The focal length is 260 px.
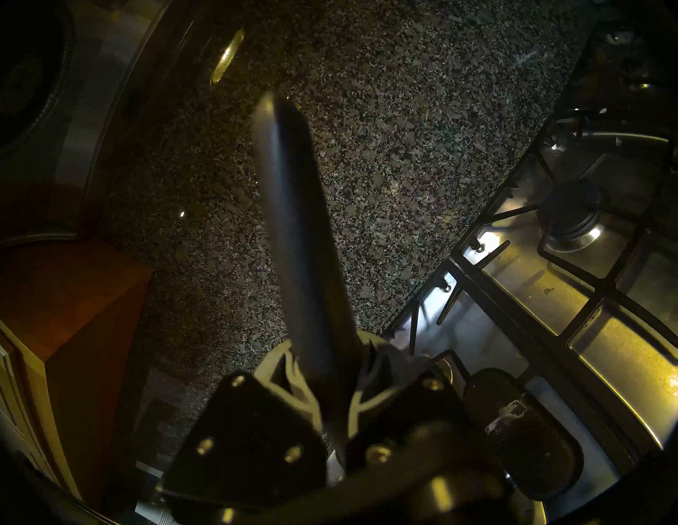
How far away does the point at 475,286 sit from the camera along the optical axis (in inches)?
13.19

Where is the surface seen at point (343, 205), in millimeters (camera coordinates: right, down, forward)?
(16, -95, 447)

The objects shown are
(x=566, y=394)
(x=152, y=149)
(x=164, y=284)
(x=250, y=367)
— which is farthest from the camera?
(x=250, y=367)

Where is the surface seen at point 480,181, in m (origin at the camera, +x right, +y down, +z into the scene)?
(0.263, -0.143, 0.440)

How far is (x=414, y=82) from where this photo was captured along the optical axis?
37.9 cm

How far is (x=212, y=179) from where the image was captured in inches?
16.48

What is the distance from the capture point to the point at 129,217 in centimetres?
43.3

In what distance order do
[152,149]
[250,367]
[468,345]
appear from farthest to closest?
[250,367] > [152,149] > [468,345]

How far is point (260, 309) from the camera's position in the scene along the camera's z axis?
0.516 m

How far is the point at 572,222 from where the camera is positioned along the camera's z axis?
256 millimetres

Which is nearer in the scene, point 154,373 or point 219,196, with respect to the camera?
point 219,196

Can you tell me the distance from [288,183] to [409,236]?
0.424m

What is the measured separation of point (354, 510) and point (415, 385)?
4.1 centimetres

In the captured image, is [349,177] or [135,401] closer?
[349,177]

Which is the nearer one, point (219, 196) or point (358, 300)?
point (219, 196)

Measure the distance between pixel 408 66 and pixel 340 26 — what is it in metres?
0.123

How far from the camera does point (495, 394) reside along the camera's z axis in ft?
0.419

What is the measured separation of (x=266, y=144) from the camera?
78mm

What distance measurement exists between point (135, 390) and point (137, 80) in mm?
719

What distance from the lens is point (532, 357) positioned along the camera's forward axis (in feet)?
0.715

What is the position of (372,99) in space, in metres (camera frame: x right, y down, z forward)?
(0.060, -0.255, 0.386)

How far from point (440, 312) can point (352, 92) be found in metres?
0.367

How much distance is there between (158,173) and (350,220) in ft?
1.131
